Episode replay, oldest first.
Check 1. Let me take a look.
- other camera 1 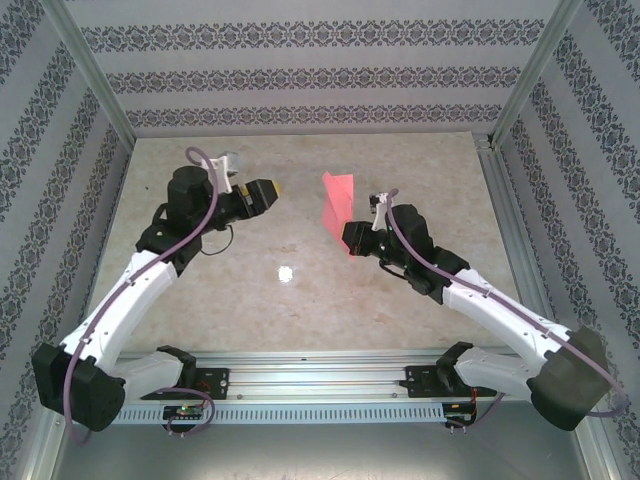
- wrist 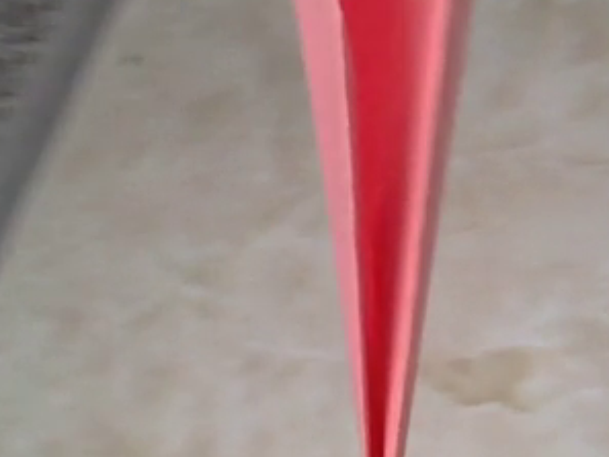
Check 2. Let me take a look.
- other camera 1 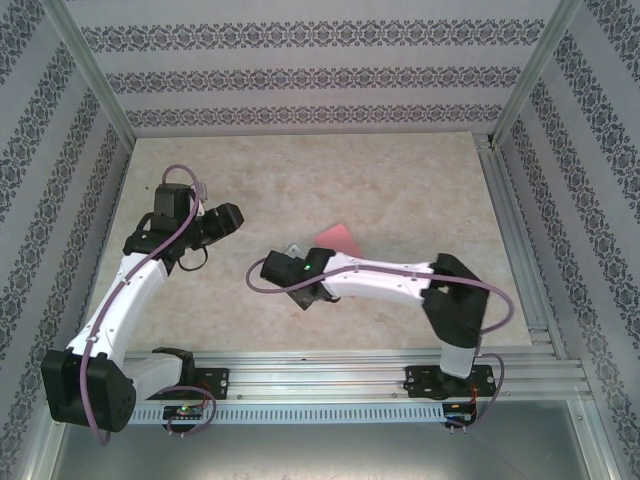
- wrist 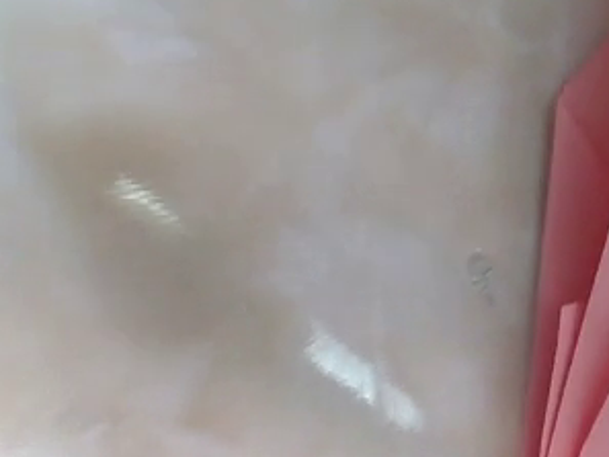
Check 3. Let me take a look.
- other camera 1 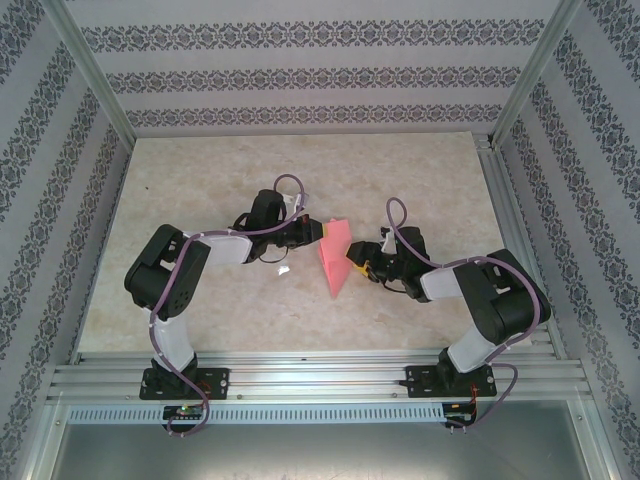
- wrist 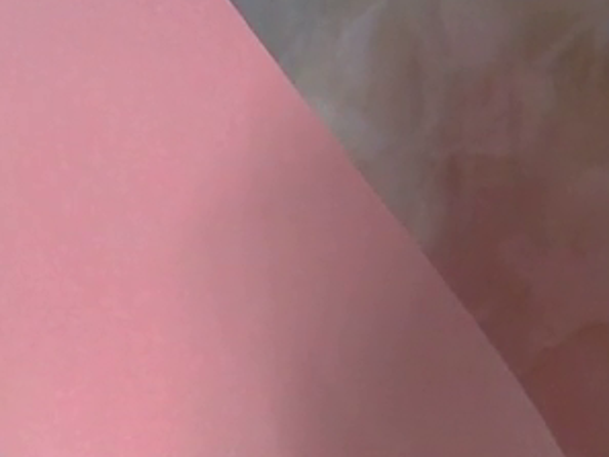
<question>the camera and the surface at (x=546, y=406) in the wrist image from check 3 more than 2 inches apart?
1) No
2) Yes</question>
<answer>2</answer>
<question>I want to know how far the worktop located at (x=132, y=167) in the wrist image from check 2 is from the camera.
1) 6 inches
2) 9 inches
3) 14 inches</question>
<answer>1</answer>
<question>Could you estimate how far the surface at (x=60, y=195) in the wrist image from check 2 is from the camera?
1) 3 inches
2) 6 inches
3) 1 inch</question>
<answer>2</answer>
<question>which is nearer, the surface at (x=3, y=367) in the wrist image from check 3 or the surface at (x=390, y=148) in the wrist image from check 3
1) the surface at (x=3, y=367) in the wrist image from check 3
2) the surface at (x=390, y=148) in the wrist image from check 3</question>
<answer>1</answer>
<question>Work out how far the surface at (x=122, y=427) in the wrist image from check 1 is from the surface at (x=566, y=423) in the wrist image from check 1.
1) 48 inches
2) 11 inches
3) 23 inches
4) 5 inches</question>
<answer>2</answer>
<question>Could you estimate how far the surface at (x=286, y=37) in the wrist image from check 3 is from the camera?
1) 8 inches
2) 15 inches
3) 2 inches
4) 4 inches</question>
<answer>1</answer>
